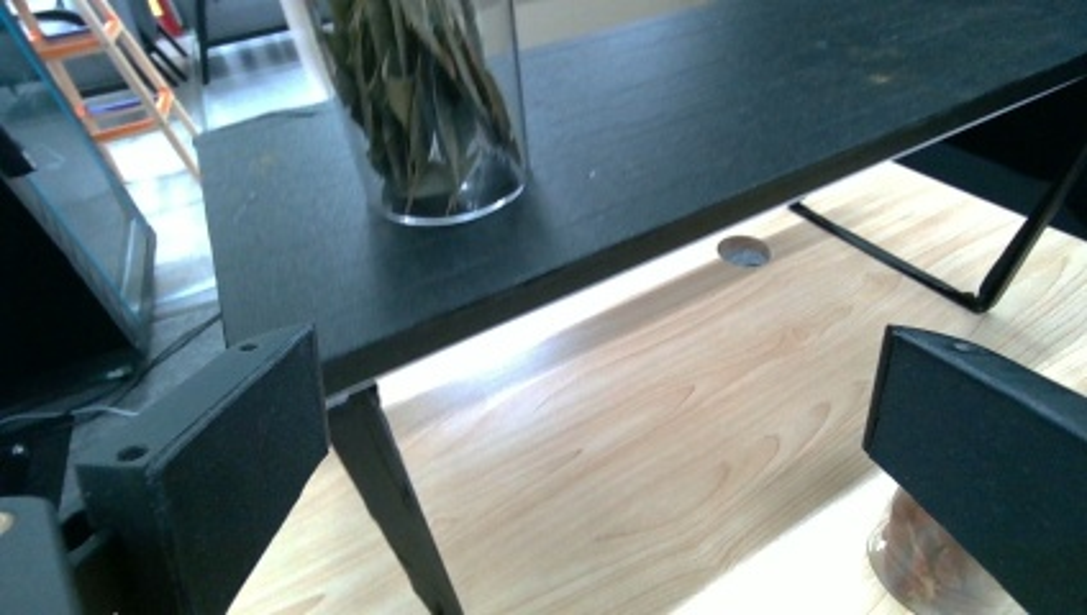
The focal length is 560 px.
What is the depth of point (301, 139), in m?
0.275
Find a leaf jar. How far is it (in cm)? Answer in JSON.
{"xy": [421, 67], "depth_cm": 17.5}
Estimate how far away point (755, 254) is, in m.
0.484
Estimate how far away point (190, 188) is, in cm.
208.3
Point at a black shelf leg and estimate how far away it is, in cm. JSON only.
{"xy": [367, 452], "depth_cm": 17.5}
